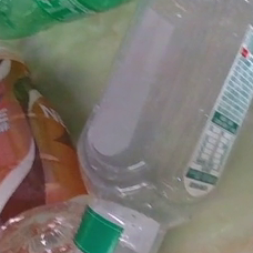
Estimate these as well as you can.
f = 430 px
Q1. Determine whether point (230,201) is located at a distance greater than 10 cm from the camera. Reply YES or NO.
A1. YES

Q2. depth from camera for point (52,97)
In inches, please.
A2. Approximately 12.1 in

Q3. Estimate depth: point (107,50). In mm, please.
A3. Approximately 286 mm

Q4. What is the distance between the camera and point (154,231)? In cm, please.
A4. Approximately 19.3 cm

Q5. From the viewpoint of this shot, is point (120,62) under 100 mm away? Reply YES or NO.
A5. NO

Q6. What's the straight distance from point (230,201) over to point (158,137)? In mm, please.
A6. Approximately 56 mm

